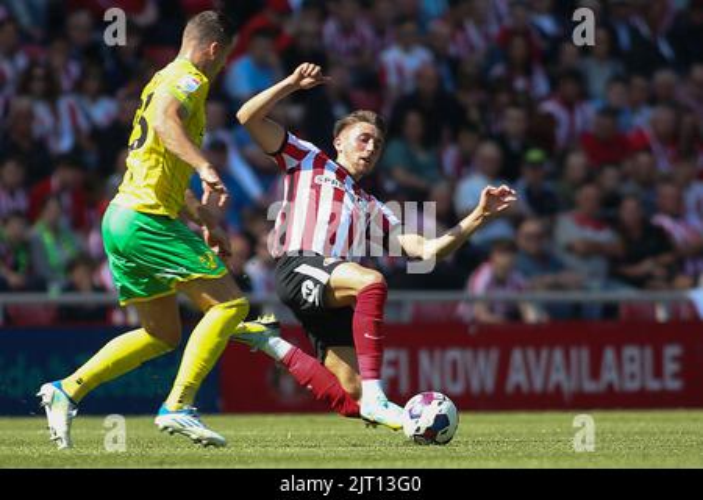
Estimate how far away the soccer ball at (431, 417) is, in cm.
923.4
